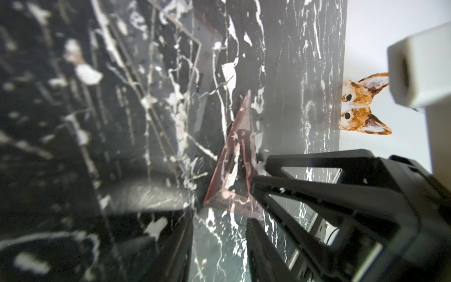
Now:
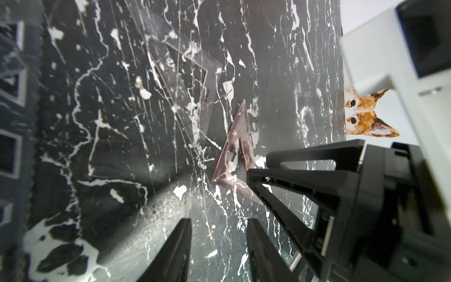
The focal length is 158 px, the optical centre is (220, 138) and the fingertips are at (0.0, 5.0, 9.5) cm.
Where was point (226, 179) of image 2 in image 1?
[222, 198]
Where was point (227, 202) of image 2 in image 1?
[222, 227]
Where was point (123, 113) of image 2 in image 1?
[38, 110]
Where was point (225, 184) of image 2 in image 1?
[221, 204]
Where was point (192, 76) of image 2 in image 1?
[178, 51]
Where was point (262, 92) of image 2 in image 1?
[269, 81]
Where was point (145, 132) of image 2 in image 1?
[91, 144]
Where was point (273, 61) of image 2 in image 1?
[282, 42]
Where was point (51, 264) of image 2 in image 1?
out of view
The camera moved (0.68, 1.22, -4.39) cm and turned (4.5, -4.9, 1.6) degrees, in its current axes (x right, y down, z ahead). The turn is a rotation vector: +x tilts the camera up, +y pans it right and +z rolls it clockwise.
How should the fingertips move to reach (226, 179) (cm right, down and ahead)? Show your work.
In image 1: (222, 198)
Lens distortion: small
Without the rotation = (222, 198) rotated by (-4.5, 4.9, -1.6) degrees = (238, 213)
Shift in y = 213 - 179 = 34 px
Pixels from centre = 213 - 138 = 75 px
Depth = (focal length × move down - pixels from centre × move ahead) / shift = (158 × 1.22 - 75 × (-4.39)) / 34 = (192.76 - (-329.25)) / 34 = 522.01 / 34 = 15.4 cm
Right of the camera ≈ 0.6 cm
Down from the camera ≈ 3.8 cm
From the fingertips = (right, down, depth) - fingertips = (0.6, 3.8, 15.4) - (0.0, 5.0, 9.5) = (0.6, -1.2, 5.9) cm
Between the fingers? no
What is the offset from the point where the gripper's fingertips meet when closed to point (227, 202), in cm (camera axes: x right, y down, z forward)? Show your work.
In image 1: (222, 227)
Lens distortion: small
Without the rotation = (222, 227) rotated by (-4.5, 4.9, -1.6) degrees = (239, 244)
Shift in y = 244 - 202 = 42 px
Pixels from centre = 244 - 138 = 106 px
Depth = (focal length × move down - pixels from centre × move ahead) / shift = (158 × 1.22 - 106 × (-4.39)) / 42 = (192.76 - (-465.34)) / 42 = 658.1 / 42 = 15.7 cm
Right of the camera ≈ 0.7 cm
Down from the camera ≈ 6.0 cm
From the fingertips = (right, down, depth) - fingertips = (0.7, 6.0, 15.7) - (0.0, 5.0, 9.5) = (0.7, 1.0, 6.2) cm
Between the fingers? no
